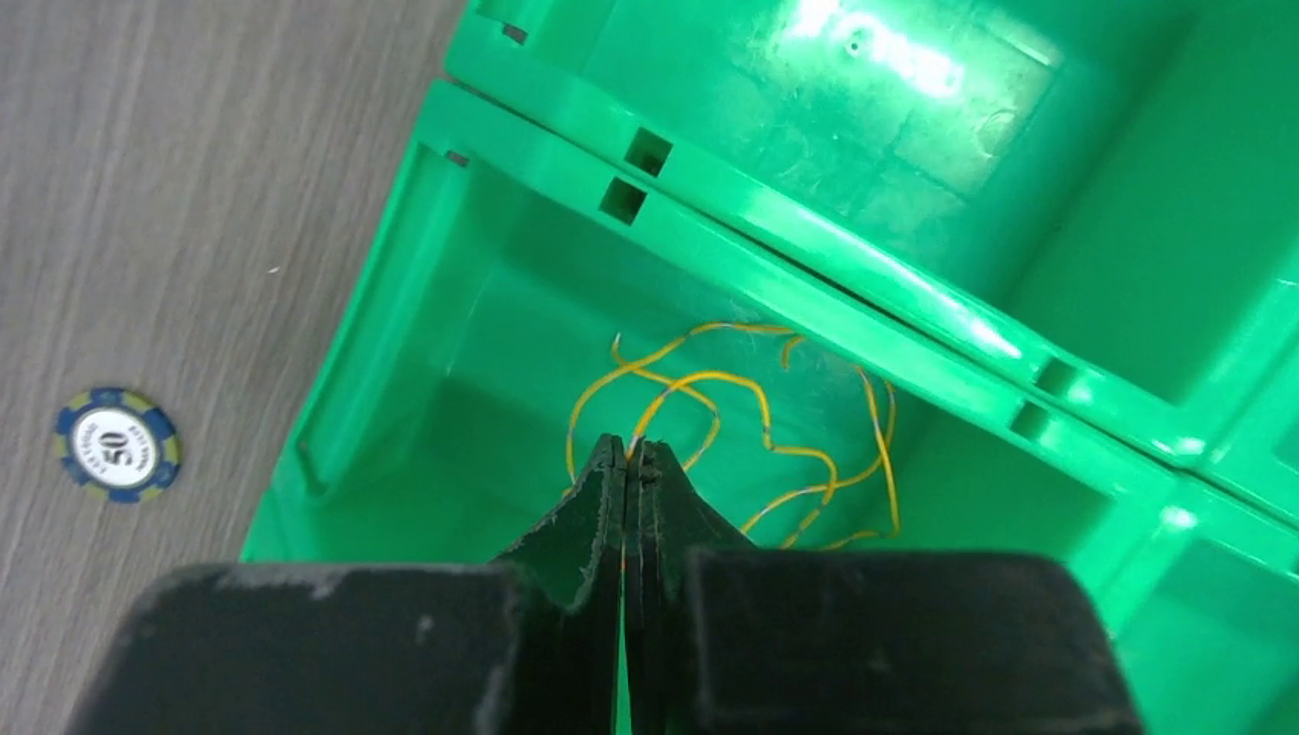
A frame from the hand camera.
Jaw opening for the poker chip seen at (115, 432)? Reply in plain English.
I'd put it at 4.1 centimeters.
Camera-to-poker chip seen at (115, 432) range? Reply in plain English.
Estimated at 21.5 centimeters.
